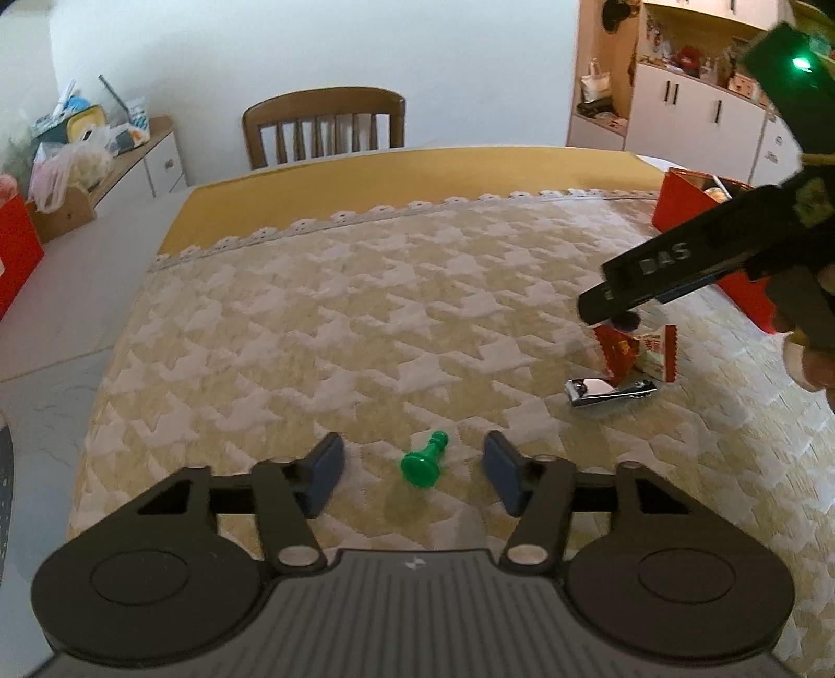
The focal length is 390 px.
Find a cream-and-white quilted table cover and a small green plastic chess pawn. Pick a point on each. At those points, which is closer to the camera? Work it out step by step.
Cream-and-white quilted table cover: pixel (366, 324), depth ≈ 22.7 cm
Small green plastic chess pawn: pixel (424, 463), depth ≈ 14.8 cm
Depths: 14.8 < 22.7
Closer: small green plastic chess pawn
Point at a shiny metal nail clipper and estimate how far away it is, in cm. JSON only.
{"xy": [608, 391], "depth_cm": 17.7}
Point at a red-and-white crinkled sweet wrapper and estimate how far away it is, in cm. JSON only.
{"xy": [640, 352], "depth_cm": 18.3}
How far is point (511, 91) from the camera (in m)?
1.05
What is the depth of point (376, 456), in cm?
16.6
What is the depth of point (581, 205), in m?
0.35
